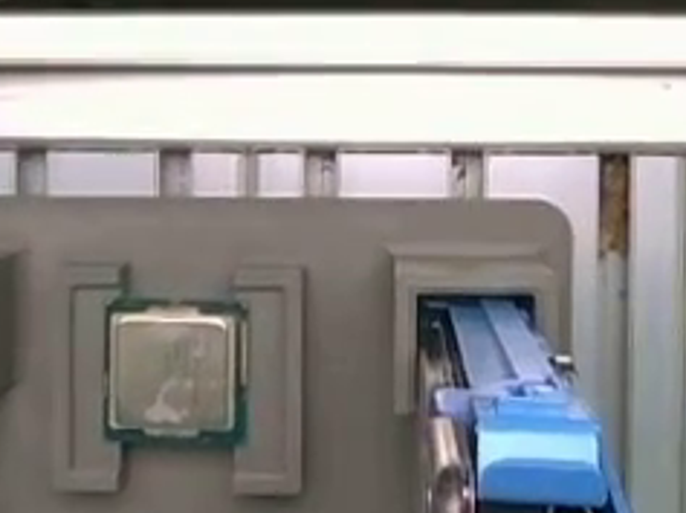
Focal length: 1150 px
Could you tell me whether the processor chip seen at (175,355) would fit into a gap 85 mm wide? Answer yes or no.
Yes
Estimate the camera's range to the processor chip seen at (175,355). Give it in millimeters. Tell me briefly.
Looks like 295 mm.
